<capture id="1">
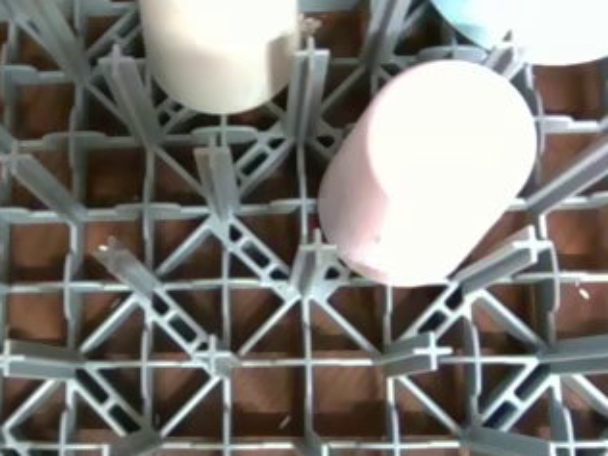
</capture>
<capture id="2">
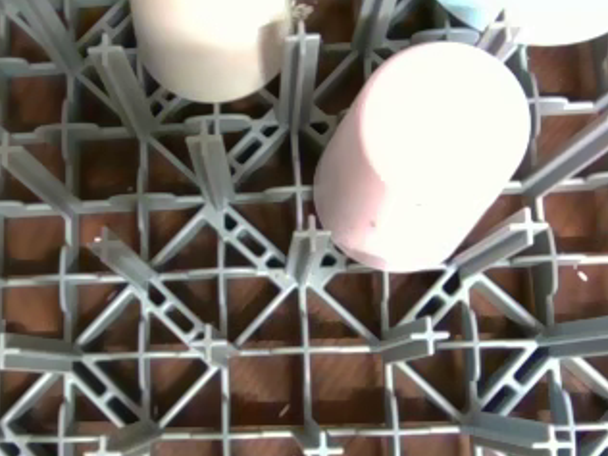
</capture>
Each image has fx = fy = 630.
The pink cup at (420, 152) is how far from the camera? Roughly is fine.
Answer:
The depth of the pink cup at (420, 152) is 20 cm.
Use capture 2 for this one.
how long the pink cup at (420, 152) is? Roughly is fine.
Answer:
The real-world length of the pink cup at (420, 152) comes to approximately 9 cm.
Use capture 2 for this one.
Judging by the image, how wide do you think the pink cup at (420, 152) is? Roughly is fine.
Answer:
The real-world width of the pink cup at (420, 152) is close to 6 cm.
